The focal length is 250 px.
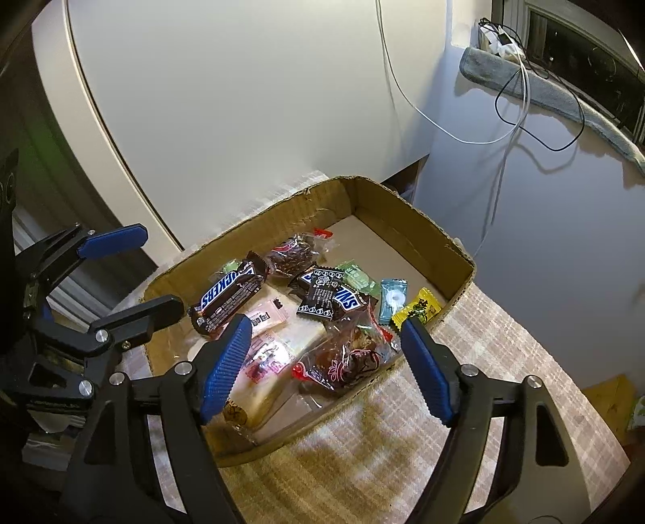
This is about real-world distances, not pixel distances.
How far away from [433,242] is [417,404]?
0.144 meters

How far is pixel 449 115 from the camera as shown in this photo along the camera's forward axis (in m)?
0.478

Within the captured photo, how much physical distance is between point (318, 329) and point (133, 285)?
437mm

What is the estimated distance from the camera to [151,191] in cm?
22.4

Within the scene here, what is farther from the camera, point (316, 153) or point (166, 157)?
point (316, 153)

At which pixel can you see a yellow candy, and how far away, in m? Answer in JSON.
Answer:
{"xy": [419, 310], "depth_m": 0.203}

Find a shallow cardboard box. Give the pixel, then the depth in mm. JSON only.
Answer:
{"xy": [427, 225], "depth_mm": 207}

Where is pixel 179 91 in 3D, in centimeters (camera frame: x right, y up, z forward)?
(-14.4, 16.3, 17.7)

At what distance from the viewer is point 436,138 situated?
554 mm

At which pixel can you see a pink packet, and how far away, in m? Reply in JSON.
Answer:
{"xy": [268, 317], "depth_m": 0.179}

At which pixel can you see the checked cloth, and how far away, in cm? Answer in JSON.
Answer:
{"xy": [483, 363], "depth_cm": 18.1}

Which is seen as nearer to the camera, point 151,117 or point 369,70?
point 151,117

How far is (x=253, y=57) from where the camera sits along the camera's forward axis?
0.201 m

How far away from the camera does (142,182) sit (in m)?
0.210

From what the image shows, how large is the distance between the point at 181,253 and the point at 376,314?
0.255m

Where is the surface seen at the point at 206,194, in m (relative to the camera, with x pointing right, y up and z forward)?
(-0.146, 0.074, 0.281)

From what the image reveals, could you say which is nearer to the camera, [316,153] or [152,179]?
[152,179]

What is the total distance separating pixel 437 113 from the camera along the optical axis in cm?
49.3

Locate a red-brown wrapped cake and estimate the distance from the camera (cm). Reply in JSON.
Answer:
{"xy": [346, 354], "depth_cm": 15.3}

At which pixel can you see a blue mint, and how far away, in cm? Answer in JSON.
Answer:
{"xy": [393, 300], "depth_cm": 21.6}

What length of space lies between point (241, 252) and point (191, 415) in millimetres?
193

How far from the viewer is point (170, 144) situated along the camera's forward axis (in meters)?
0.209

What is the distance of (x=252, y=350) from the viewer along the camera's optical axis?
0.551 feet
